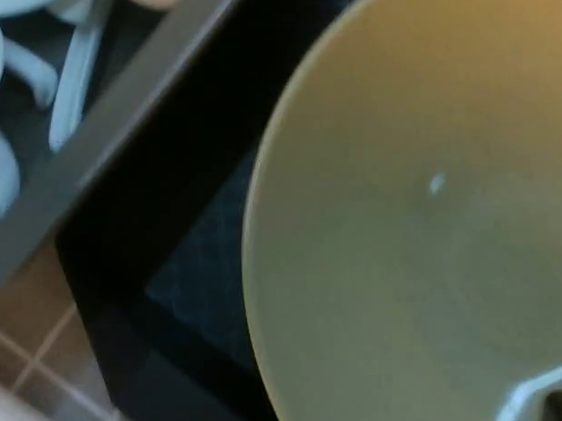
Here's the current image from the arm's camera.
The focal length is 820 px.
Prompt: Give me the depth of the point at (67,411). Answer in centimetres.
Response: Roughly 33.7 cm.

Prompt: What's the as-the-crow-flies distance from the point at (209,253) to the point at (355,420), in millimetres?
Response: Roughly 103 mm.

